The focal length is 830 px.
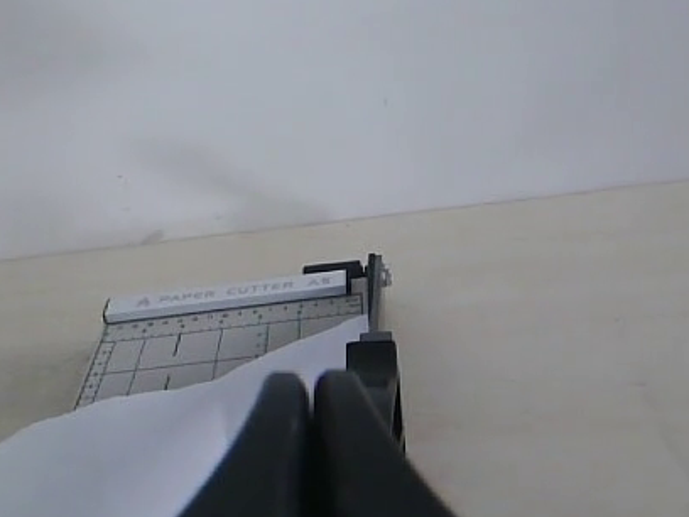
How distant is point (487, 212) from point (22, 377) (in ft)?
1.21

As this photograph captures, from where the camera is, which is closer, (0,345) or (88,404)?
(88,404)

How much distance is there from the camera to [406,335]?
1.839 ft

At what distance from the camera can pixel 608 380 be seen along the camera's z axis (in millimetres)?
501

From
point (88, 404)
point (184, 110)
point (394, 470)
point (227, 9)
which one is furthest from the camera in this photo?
point (184, 110)

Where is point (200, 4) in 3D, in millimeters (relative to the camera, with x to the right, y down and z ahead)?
(-104, -184, 589)

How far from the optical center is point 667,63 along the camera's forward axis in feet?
1.98

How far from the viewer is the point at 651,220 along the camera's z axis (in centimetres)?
62.5

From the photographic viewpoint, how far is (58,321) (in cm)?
63.4

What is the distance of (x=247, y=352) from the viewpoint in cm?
51.3

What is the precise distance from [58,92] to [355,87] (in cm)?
23.1

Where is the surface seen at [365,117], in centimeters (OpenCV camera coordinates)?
(1.6, -10.9, 63.8)

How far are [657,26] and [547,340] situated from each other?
0.783 ft

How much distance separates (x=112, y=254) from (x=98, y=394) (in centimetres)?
22.5

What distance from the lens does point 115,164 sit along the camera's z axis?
67.1 cm

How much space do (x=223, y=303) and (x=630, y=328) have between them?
258 mm

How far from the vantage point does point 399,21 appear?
59.2cm

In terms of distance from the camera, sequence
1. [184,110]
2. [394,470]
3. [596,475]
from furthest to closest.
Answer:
[184,110]
[596,475]
[394,470]

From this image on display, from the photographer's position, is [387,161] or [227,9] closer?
[227,9]

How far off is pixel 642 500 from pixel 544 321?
0.470ft

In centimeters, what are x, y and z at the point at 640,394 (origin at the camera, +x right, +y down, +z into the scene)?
(16.7, 7.6, 48.9)

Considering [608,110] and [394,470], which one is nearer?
[394,470]

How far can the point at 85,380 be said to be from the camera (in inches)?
20.27
